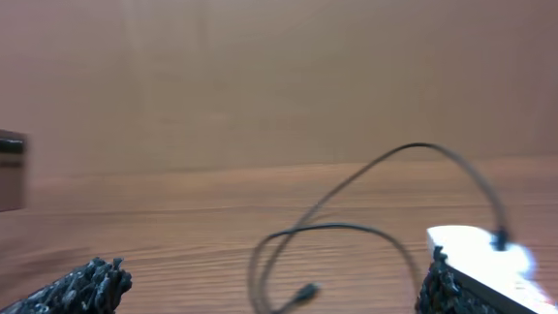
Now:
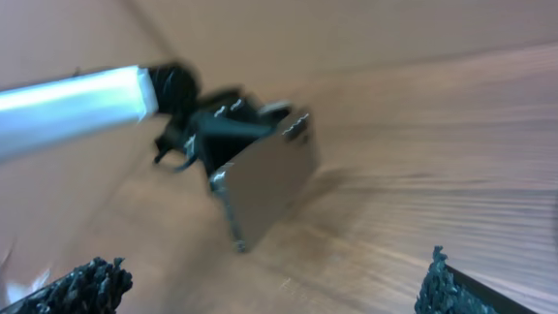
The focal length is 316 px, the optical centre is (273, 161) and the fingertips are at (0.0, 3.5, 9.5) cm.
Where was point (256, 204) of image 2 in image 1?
out of view
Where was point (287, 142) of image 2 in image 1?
out of view
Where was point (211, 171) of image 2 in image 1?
out of view
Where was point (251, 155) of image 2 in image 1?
out of view
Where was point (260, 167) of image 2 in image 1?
out of view
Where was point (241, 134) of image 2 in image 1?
out of view
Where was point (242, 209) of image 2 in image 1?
out of view
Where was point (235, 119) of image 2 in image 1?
out of view
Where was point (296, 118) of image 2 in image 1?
[4, 137]
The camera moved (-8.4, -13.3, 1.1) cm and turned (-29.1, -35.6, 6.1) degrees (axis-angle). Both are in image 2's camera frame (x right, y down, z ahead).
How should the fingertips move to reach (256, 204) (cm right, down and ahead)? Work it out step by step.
Match in image 1: out of view, so can't triangulate
Depth by eye ≈ 27.4 cm
Right of the camera = (x - centre x) · depth / focal length = (256 - 273) · 27.4 / 316 = -1.5 cm
Down from the camera = (y - centre y) · depth / focal length = (204 - 161) · 27.4 / 316 = 3.7 cm
From the fingertips = (right, down, depth) - fingertips = (-1.5, 3.7, 27.4) - (0.0, 3.5, 9.5) = (-1.5, 0.2, 17.9) cm
Would closing now pinch that exact spot? no
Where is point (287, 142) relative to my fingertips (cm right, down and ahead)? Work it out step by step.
Match in image 1: out of view, so can't triangulate
Depth by eye ≈ 31.5 cm
Right of the camera = (x - centre x) · depth / focal length = (287 - 273) · 31.5 / 316 = 1.4 cm
Down from the camera = (y - centre y) · depth / focal length = (142 - 161) · 31.5 / 316 = -1.9 cm
From the fingertips = (right, down, depth) - fingertips = (1.4, -1.9, 31.5) - (0.0, 3.5, 9.5) = (1.4, -5.4, 22.0) cm
Would closing now pinch that exact spot? no
